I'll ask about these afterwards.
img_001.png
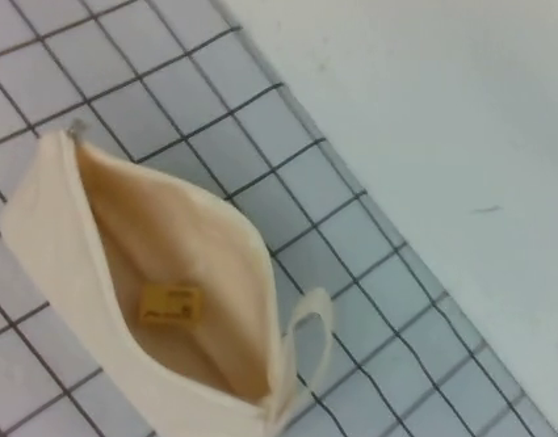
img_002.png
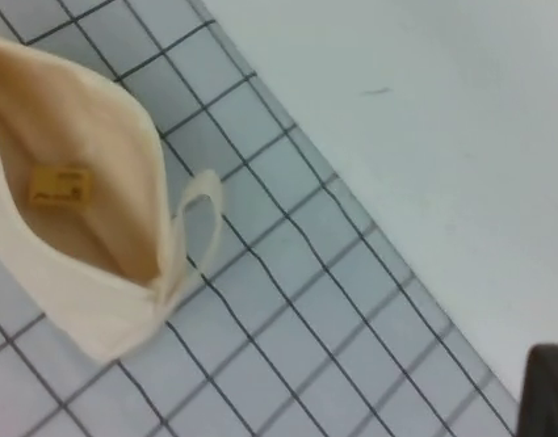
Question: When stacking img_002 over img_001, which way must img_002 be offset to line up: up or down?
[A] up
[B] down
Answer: [B] down

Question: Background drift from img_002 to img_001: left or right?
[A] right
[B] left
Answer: [A] right

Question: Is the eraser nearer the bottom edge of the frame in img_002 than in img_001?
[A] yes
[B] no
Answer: [B] no

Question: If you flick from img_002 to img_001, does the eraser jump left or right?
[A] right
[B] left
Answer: [A] right

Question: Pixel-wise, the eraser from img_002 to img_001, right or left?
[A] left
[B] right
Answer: [B] right

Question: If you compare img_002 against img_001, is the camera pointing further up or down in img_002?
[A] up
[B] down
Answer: [B] down

